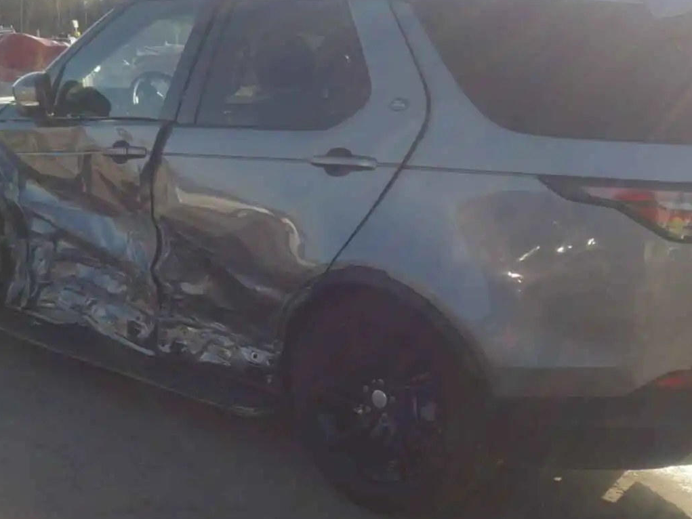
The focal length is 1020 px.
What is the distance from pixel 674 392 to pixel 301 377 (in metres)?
1.37

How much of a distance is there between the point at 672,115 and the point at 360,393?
1426 millimetres

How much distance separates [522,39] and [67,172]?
2.31m

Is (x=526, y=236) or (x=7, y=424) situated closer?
(x=526, y=236)

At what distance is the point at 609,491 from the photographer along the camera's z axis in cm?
397

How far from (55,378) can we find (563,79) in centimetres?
304

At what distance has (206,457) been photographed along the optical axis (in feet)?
13.7

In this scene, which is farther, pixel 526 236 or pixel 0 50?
pixel 0 50

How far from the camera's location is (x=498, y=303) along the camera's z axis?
3148mm

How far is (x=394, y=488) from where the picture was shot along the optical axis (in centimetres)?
357

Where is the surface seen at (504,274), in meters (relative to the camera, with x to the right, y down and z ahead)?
(0.49, 0.05, 3.13)

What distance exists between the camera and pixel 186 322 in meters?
4.21

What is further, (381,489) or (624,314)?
(381,489)

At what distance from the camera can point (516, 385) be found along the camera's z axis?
3.16 m

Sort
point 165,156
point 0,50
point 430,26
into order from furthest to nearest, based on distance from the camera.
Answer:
point 0,50 → point 165,156 → point 430,26

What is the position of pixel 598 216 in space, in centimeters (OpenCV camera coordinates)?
(75, -13, 299)

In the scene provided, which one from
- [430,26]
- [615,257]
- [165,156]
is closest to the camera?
[615,257]

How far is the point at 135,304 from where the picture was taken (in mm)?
4428

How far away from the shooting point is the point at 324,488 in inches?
155

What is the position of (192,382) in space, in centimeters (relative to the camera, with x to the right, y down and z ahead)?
(-62, 50, 416)

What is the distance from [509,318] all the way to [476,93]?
74 centimetres

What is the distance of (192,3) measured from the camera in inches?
173

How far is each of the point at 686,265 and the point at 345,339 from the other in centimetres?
124
